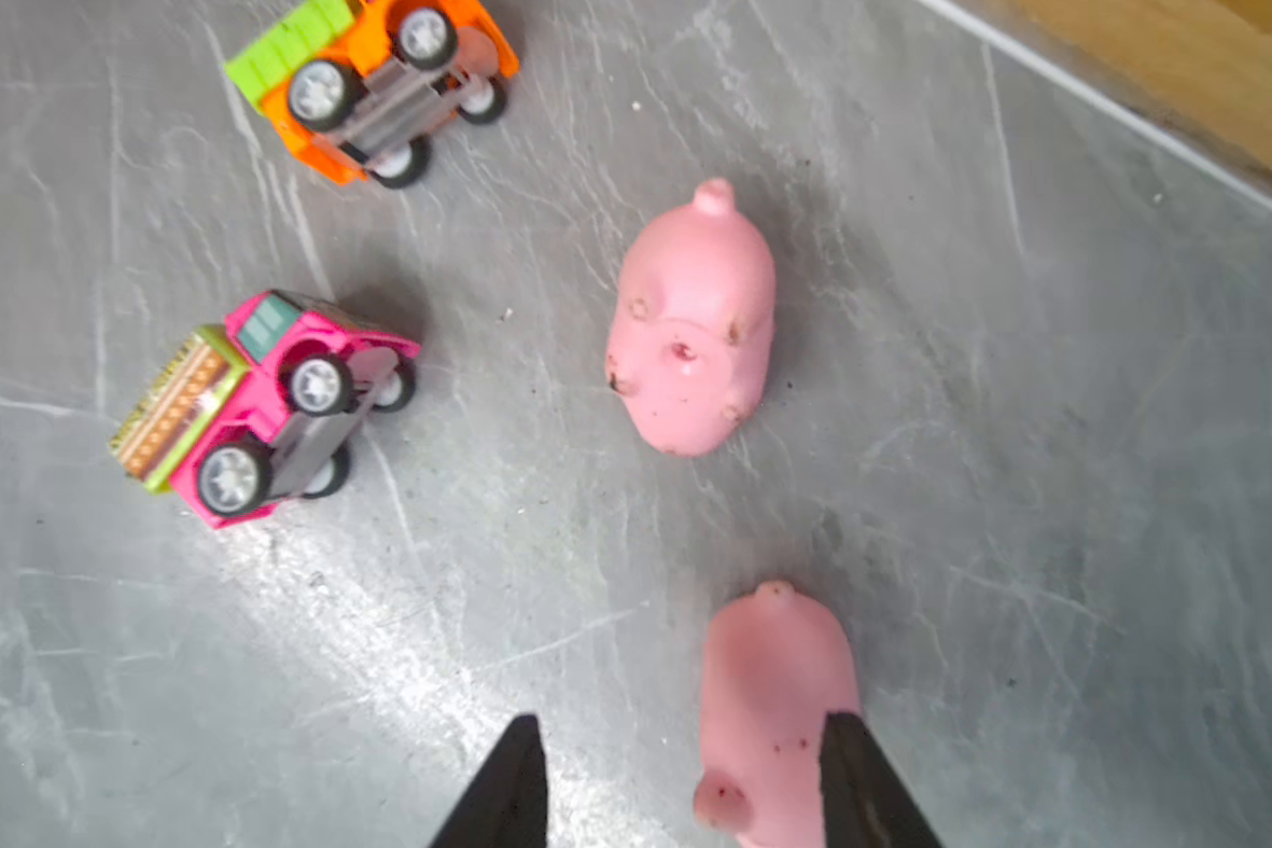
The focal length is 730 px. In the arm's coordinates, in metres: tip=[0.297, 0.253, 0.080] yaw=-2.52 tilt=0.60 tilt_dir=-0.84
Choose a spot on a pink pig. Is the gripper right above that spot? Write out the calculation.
Pink pig: pixel (690, 337)
Spot straight below the gripper: (695, 640)
Error right in the image ≈ 0.001 m
Error up in the image ≈ 0.053 m
Image right, in the arm's axes = (cos(yaw), sin(yaw)) = (cos(-2.52), sin(-2.52)) = (-0.813, -0.582)
Image up, in the arm's axes = (-sin(yaw), cos(yaw)) = (0.582, -0.813)
Move = error right × image right + error up × image up = 0.001 × (-0.813, -0.582) + 0.053 × (0.582, -0.813) = (0.030, -0.044) m
New position = tip + move = (0.297, 0.253) + (0.030, -0.044) = (0.327, 0.209) m
Distance to move = √(0.030² + (-0.044)²) = 0.053 m
Lined up (within 0.02 m)? 0.053 ≥ 0.02, so no
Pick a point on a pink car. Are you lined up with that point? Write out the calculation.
Pink car: pixel (238, 431)
Spot straight below the gripper: (695, 640)
Error right in the image ≈ -0.087 m
Error up in the image ≈ 0.039 m
Image right, in the arm's axes = (cos(yaw), sin(yaw)) = (cos(-2.52), sin(-2.52)) = (-0.813, -0.582)
Image up, in the arm's axes = (-sin(yaw), cos(yaw)) = (0.582, -0.813)
Move = error right × image right + error up × image up = -0.087 × (-0.813, -0.582) + 0.039 × (0.582, -0.813) = (0.093, 0.019) m
New position = tip + move = (0.297, 0.253) + (0.093, 0.019) = (0.390, 0.272) m
Distance to move = √(0.093² + 0.019²) = 0.095 m
Lined up (within 0.02 m)? 0.095 ≥ 0.02, so no
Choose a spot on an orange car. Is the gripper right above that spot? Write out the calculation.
Orange car: pixel (389, 54)
Spot straight below the gripper: (695, 640)
Error right in the image ≈ -0.057 m
Error up in the image ≈ 0.106 m
Image right, in the arm's axes = (cos(yaw), sin(yaw)) = (cos(-2.52), sin(-2.52)) = (-0.813, -0.582)
Image up, in the arm's axes = (-sin(yaw), cos(yaw)) = (0.582, -0.813)
Move = error right × image right + error up × image up = -0.057 × (-0.813, -0.582) + 0.106 × (0.582, -0.813) = (0.108, -0.053) m
New position = tip + move = (0.297, 0.253) + (0.108, -0.053) = (0.405, 0.200) m
Distance to move = √(0.108² + (-0.053)²) = 0.120 m
Lined up (within 0.02 m)? 0.120 ≥ 0.02, so no
